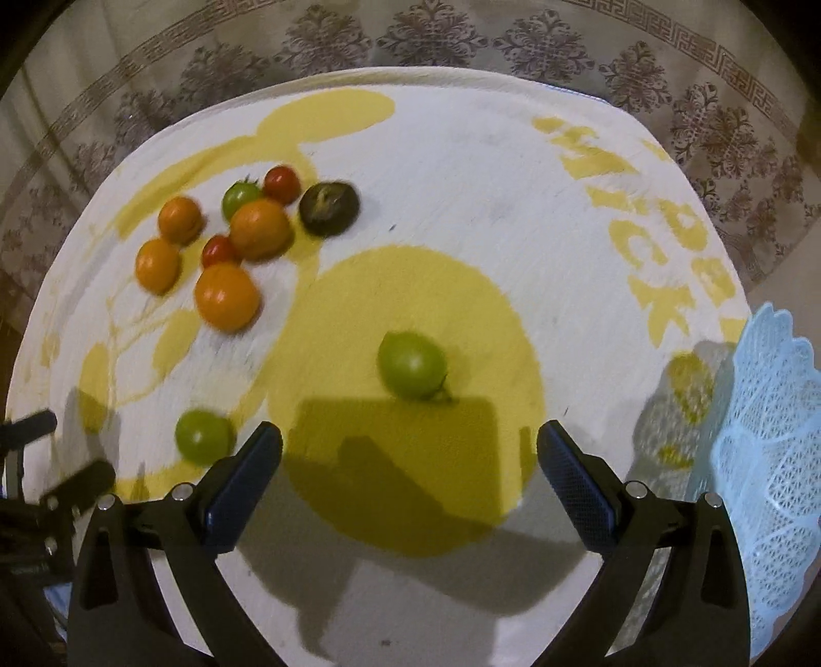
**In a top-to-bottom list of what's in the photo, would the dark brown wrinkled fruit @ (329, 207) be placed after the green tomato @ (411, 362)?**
no

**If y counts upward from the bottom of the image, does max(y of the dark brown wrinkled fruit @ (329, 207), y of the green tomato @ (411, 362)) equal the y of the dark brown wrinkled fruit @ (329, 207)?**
yes

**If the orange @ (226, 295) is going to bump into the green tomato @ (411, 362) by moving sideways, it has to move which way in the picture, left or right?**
right

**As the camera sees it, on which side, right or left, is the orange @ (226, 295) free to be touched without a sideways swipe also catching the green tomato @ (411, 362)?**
left

